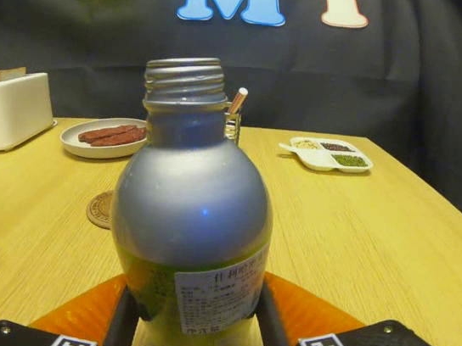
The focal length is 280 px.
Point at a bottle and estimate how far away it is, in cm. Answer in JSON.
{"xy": [191, 217], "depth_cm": 8.1}
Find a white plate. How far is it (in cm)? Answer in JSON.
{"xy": [78, 147], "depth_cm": 46.1}
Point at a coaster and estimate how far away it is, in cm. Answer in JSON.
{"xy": [101, 203], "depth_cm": 33.3}
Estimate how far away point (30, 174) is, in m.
0.416
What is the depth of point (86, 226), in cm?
29.0
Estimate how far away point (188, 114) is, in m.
0.083
